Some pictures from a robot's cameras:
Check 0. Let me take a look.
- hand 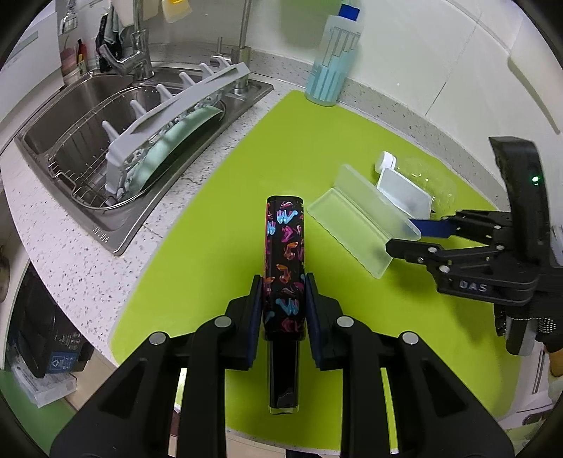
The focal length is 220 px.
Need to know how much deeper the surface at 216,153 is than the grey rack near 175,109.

3.7in

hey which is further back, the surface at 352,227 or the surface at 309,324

the surface at 352,227

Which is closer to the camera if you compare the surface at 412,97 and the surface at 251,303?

the surface at 251,303

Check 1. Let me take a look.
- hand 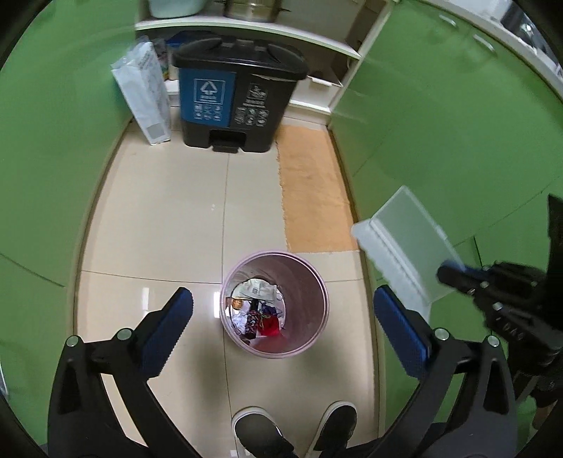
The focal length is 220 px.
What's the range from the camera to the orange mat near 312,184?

31.5in

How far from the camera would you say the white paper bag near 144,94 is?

19.2in

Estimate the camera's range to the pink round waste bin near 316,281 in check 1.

16.3in

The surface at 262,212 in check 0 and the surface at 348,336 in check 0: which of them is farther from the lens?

the surface at 262,212 in check 0

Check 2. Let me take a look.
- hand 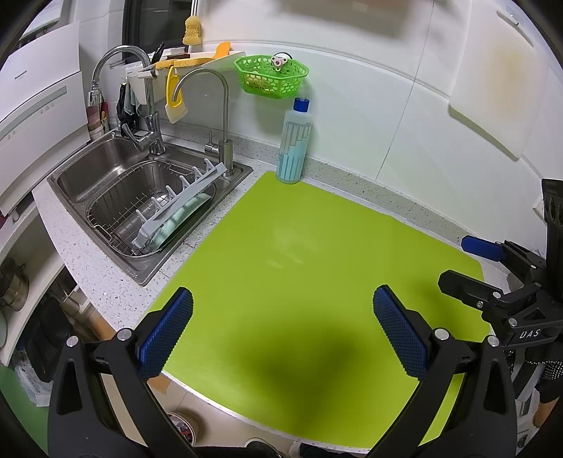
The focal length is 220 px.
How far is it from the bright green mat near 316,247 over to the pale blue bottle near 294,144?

9.0in

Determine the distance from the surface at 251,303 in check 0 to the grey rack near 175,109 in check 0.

7.0in

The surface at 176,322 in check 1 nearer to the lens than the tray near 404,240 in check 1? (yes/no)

yes

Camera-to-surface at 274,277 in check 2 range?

13.9in

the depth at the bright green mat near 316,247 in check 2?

16.2in

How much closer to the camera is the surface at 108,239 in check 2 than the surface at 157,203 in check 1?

10.0in

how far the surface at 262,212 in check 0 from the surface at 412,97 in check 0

15.2in

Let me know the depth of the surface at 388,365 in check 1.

19.4in

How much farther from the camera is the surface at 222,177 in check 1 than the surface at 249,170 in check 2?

6.2in

